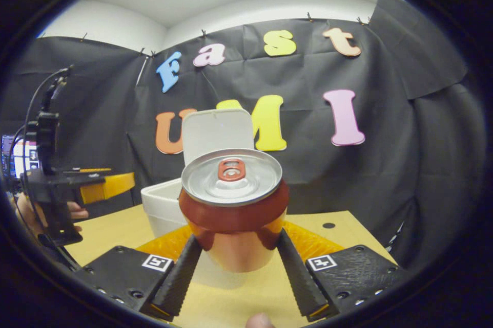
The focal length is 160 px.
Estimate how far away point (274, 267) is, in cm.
32.7
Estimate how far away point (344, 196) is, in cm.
62.1
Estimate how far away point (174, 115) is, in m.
0.941
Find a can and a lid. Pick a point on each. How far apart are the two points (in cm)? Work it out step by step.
Can: pixel (233, 199), depth ≈ 7.7 cm
Lid: pixel (231, 177), depth ≈ 9.0 cm
Gap across the image ≈ 1.0 cm
Depth gap = 9.0 - 7.7 = 1.3 cm
Total distance = √(gap across the image² + depth gap²) = √(1.0² + 1.3²) = 1.6 cm
